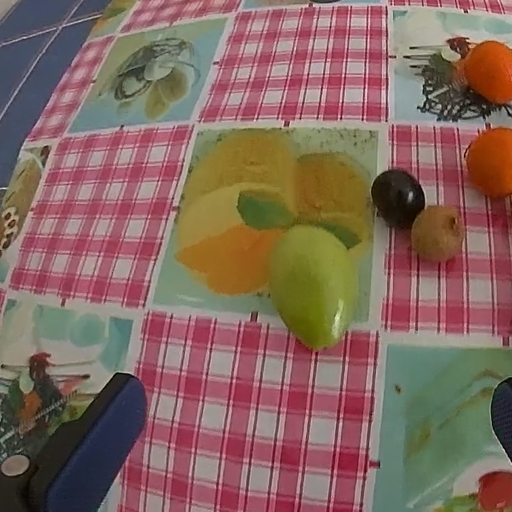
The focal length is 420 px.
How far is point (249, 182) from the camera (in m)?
0.23
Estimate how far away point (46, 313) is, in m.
0.21
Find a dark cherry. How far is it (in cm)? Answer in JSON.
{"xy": [396, 192], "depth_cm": 19.2}
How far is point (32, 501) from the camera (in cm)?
5.5
